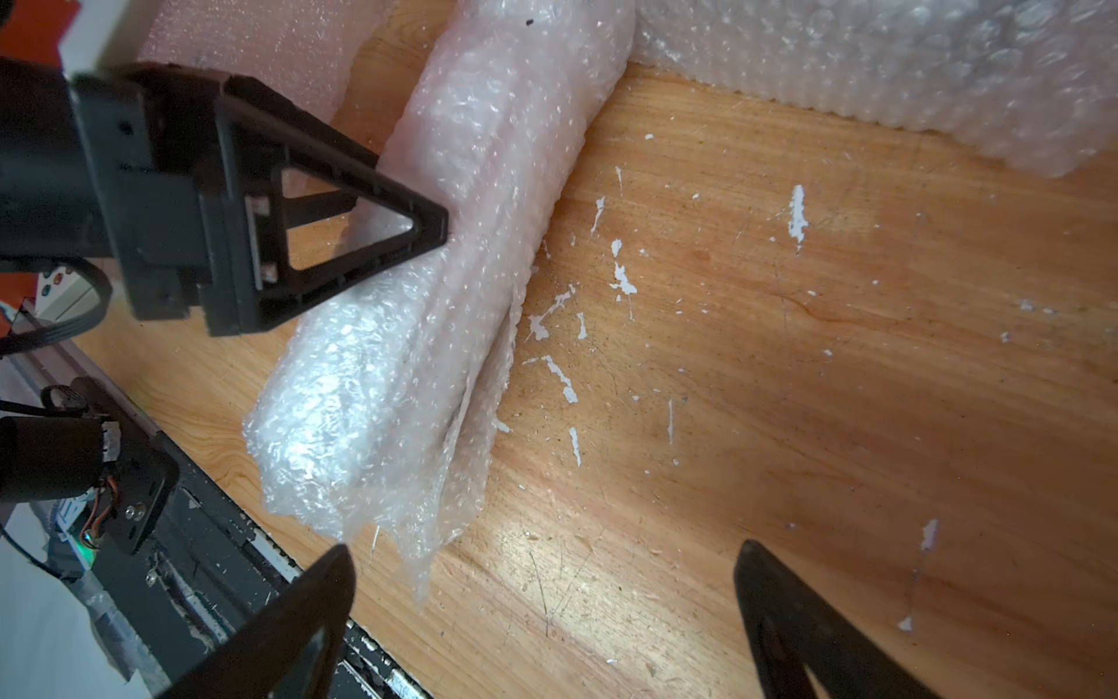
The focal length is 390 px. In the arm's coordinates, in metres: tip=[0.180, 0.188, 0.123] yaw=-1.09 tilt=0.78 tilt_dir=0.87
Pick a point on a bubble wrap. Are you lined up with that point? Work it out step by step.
Bubble wrap: at (991, 71)
Spot straight below the gripper: (627, 505)
Gap right in the picture ≈ 0.134 m
Gap up in the picture ≈ 0.139 m
Picture right, in the arm's axes = (cos(yaw), sin(yaw)) = (cos(-1.09), sin(-1.09)) = (0.462, -0.887)
Picture up, in the arm's axes = (-sin(yaw), cos(yaw)) = (0.887, 0.462)
Move = gap right · picture right + gap up · picture up = 0.134 · (0.462, -0.887) + 0.139 · (0.887, 0.462) = (0.185, -0.055) m
Goal = tip + move = (0.180, 0.188) + (0.185, -0.055) = (0.365, 0.133) m
Distance to move = √(0.185² + (-0.055)²) = 0.193 m
Lined up (within 0.02 m)? 0.193 ≥ 0.02, so no
